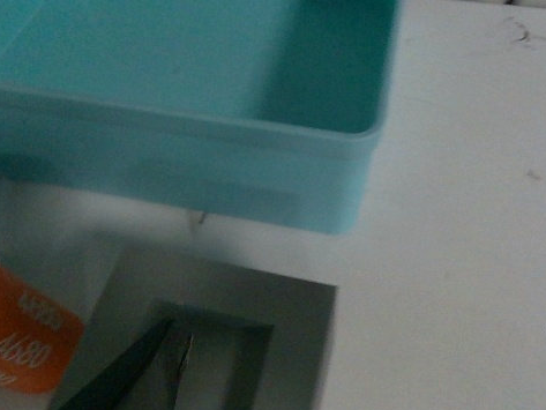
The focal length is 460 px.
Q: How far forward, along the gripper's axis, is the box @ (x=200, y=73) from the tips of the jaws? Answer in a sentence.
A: The approach depth from the fingertips to the box @ (x=200, y=73) is about 27.1 cm.
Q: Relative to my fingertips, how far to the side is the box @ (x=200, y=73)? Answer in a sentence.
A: The side offset from the fingertips to the box @ (x=200, y=73) works out to 9.0 cm to the left.
